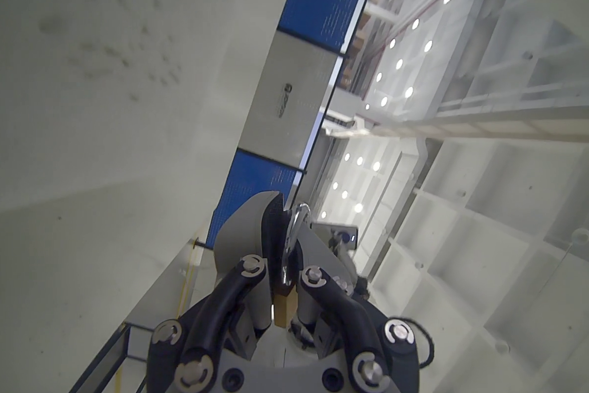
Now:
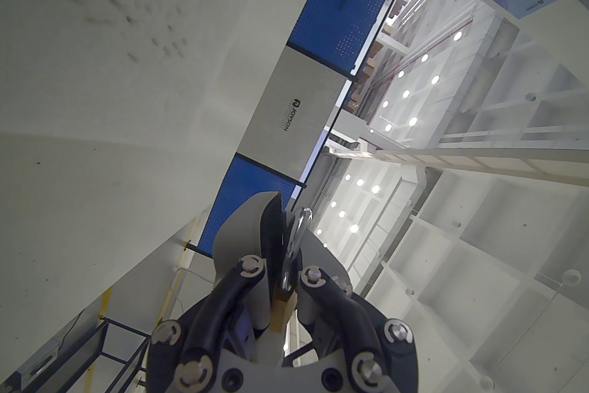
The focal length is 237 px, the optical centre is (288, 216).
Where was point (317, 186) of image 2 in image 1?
[317, 169]
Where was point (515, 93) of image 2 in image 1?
[511, 52]
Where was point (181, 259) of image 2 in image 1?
[191, 257]
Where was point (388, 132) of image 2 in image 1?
[385, 106]
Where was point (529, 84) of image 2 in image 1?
[525, 42]
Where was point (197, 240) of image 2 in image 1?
[205, 237]
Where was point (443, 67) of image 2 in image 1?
[435, 32]
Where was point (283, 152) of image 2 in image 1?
[279, 139]
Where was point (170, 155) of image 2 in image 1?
[176, 175]
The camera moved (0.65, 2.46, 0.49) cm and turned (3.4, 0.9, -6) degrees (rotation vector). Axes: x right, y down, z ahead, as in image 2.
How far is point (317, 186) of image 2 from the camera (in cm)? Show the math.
Same point in image 1: (317, 169)
Lens distortion: small
With the camera's turn undone = (317, 169) rotated by (-3.4, -0.9, 6) degrees = (317, 187)
Disparity in y = 187 − 186 = 1 px, too small to triangulate
Estimated depth ≈ 817.8 cm
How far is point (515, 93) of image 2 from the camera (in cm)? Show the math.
Same point in image 1: (511, 52)
Lens distortion: too large to triangulate
Estimated depth ≈ 403.3 cm
